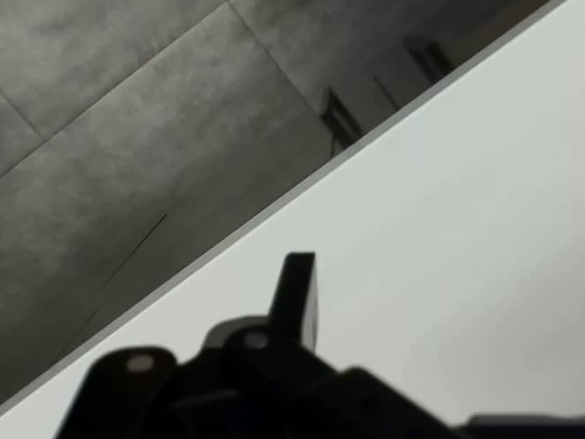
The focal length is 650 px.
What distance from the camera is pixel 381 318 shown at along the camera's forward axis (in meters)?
0.470

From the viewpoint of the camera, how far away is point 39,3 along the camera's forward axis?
4.110 ft

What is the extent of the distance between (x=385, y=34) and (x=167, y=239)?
60.4 centimetres

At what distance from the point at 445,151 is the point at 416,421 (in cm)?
36.0

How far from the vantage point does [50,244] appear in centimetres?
139.2

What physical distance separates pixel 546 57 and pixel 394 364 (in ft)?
0.799

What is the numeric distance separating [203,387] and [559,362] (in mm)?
424

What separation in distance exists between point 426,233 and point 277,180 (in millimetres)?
889

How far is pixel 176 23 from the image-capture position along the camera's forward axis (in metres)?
1.243

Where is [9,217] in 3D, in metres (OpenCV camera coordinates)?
(-0.560, -0.005, 1.383)

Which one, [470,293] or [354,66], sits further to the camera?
[354,66]

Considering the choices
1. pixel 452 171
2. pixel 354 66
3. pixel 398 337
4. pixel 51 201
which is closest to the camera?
pixel 452 171

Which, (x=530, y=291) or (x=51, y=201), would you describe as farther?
(x=51, y=201)

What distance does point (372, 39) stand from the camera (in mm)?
1225

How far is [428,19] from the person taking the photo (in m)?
1.207

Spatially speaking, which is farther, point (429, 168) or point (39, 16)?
point (39, 16)

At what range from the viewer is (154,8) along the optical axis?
123.8 cm

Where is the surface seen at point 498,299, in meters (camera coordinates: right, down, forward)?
(0.149, 0.058, 0.460)

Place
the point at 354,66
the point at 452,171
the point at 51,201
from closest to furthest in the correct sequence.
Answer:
1. the point at 452,171
2. the point at 354,66
3. the point at 51,201

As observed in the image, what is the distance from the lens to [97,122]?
4.303 ft

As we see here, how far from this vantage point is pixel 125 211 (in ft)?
4.466

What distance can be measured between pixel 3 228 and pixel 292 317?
138.7cm

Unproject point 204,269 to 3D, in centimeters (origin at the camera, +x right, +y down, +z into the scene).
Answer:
(-6.0, 3.4, 46.7)
